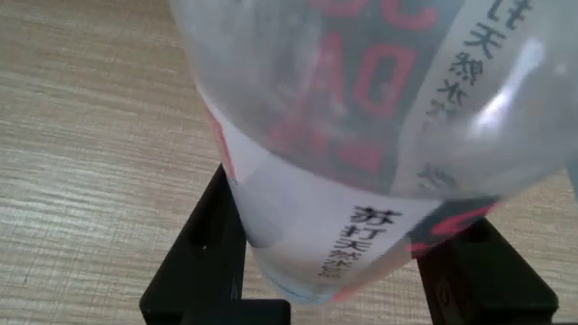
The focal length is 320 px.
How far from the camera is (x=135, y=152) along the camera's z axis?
0.19 m

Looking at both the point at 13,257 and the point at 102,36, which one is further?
the point at 102,36

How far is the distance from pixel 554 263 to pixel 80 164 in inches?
11.83

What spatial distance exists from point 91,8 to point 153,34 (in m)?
0.05

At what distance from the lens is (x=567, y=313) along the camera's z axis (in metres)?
0.19

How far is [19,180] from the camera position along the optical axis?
171 mm

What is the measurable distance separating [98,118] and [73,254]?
3.21 inches

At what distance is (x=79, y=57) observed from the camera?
21.0 cm

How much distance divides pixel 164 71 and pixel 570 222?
0.994 ft

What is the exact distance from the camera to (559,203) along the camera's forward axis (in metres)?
0.22

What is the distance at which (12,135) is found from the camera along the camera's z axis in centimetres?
18.1

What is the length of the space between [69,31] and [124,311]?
0.19m

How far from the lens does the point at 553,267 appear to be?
0.20m

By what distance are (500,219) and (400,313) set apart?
0.10 m

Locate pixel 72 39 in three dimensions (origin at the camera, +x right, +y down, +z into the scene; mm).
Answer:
(-146, -84, 215)

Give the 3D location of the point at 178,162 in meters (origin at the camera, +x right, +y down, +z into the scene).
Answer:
(-0.067, 0.000, 0.190)

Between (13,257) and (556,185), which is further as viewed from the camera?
(556,185)

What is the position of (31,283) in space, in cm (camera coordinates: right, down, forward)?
(-12.4, 5.8, 15.2)

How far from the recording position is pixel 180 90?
21.2cm

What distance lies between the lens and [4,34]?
20.7cm
